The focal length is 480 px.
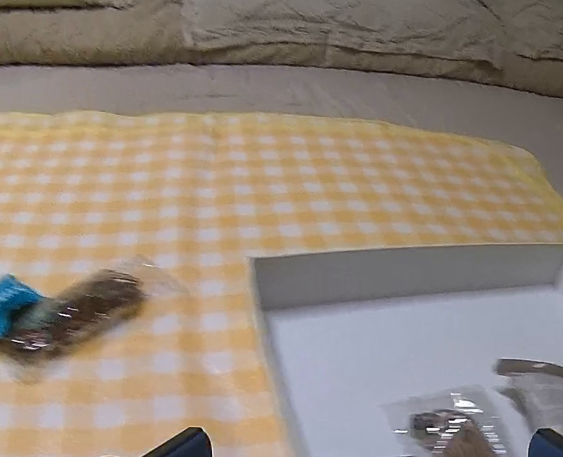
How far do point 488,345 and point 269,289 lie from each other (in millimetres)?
177

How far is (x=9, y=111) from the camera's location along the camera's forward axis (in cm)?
64.8

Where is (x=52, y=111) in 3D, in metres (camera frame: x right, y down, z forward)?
(-0.348, -0.187, 0.657)

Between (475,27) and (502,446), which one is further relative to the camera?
(475,27)

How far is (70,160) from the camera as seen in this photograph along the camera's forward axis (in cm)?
54.6

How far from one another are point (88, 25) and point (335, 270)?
77.1cm

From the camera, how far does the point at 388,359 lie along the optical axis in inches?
12.95

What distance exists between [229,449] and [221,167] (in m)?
0.355

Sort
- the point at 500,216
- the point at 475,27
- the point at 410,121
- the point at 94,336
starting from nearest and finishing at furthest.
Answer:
the point at 94,336
the point at 500,216
the point at 410,121
the point at 475,27

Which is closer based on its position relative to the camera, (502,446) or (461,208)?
(502,446)

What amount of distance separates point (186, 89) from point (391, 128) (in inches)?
13.26

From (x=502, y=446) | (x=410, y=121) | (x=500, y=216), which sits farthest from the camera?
(x=410, y=121)

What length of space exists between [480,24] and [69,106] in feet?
2.886

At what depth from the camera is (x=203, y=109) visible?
0.691 meters

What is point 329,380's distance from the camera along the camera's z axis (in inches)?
12.19

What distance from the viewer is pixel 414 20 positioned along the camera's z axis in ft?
3.138

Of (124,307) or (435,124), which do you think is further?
(435,124)

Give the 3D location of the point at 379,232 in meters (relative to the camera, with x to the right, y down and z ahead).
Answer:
(0.096, 0.003, 0.471)

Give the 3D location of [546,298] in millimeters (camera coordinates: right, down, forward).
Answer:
(250, 60, 405)

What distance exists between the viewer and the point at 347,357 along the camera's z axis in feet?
1.078

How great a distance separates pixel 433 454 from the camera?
0.830 ft

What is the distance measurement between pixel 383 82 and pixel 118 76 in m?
0.496

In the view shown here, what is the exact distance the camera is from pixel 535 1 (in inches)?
42.14
